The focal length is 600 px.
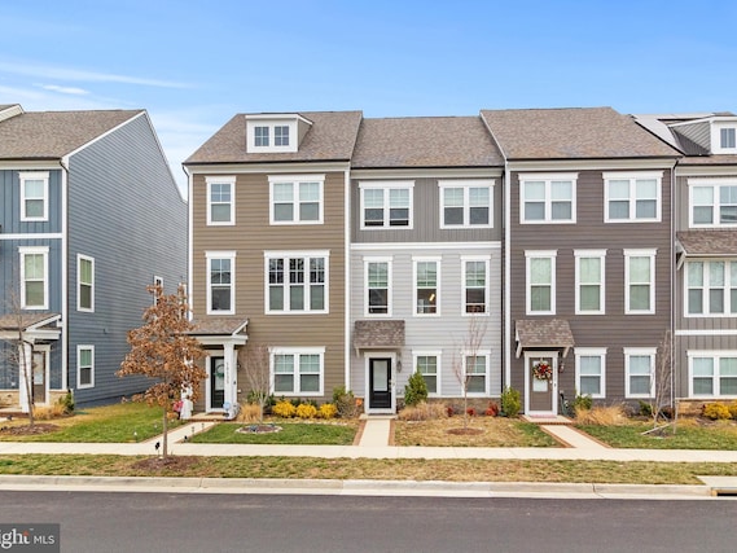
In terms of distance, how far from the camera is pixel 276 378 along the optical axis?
2246 centimetres

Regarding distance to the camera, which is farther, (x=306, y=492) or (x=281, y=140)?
(x=281, y=140)

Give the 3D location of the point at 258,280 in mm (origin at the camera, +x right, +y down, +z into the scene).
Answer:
(-4124, 145, 22760)

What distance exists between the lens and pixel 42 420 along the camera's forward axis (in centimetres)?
2043

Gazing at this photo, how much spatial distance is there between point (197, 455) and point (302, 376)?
8105 millimetres

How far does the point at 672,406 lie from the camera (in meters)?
21.1

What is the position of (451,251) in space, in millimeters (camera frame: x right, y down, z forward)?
(3135, -931, 22720)

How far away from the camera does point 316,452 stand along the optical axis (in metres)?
14.8

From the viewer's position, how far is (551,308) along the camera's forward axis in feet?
72.3

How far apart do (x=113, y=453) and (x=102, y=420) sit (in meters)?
6.43

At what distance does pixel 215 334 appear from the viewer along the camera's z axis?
827 inches

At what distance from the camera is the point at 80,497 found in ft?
37.5

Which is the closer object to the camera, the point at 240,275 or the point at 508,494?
the point at 508,494

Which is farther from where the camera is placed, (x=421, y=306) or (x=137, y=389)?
(x=137, y=389)

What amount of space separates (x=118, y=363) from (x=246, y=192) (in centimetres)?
1074

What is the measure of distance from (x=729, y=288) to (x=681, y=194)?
3843 millimetres

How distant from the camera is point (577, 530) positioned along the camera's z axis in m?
9.51

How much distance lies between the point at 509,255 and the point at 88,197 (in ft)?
55.7

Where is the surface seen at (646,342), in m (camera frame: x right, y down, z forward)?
(10.12, 2.40, 21.67)

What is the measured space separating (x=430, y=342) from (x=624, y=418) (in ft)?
23.6

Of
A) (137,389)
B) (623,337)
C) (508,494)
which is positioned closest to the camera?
(508,494)

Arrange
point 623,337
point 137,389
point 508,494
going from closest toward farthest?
point 508,494 → point 623,337 → point 137,389

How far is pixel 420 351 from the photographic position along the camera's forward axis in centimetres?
2258
